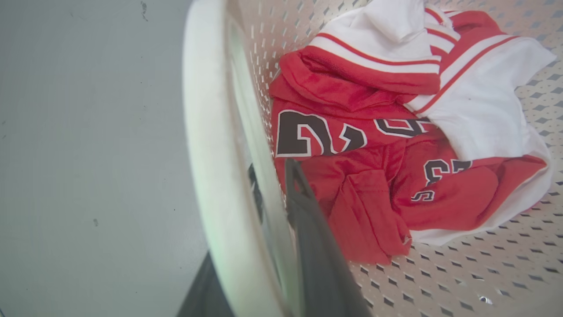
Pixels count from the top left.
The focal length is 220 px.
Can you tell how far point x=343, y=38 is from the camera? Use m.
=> Somewhere near 0.198 m.
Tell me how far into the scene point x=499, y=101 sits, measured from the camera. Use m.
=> It's 0.201 m away.
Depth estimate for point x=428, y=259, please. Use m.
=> I'd say 0.197 m.
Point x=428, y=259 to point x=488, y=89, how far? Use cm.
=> That's roughly 17.9 cm.
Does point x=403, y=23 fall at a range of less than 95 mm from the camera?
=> Nope.
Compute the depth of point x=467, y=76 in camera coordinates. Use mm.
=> Roughly 211 mm.
